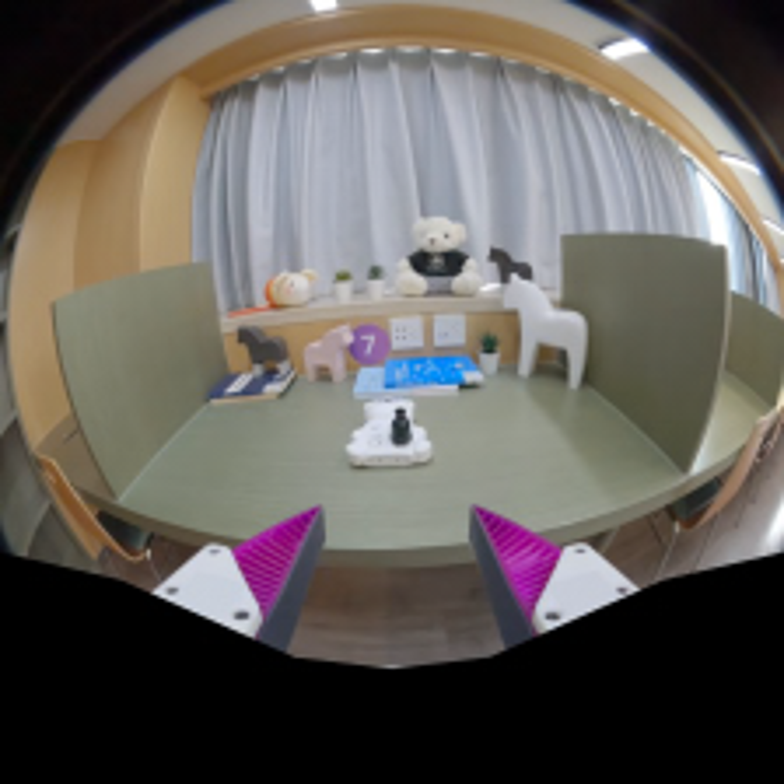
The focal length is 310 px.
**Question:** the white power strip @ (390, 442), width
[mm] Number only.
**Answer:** 119

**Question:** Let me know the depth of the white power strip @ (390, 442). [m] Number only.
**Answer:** 0.476

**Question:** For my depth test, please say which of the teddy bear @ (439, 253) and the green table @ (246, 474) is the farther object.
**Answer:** teddy bear

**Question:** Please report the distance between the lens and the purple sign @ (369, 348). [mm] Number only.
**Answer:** 845

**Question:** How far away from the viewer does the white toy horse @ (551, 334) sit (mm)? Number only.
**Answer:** 669

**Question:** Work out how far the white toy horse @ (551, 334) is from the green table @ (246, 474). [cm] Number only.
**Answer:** 72.3

